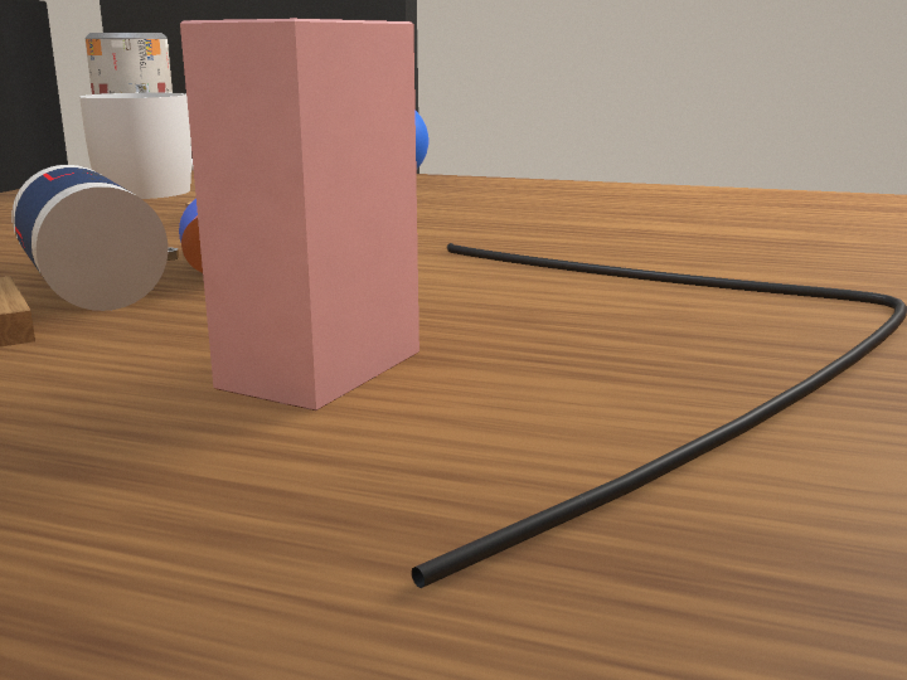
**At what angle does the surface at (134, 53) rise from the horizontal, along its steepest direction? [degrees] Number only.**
90

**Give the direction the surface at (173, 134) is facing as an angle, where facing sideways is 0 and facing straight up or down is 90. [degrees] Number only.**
2

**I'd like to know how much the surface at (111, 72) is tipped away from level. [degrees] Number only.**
90

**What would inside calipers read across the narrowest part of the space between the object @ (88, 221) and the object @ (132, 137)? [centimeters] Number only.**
19

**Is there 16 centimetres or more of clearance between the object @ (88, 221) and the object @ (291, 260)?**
No.

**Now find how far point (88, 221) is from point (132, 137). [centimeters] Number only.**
32

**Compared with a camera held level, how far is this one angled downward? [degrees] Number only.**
18

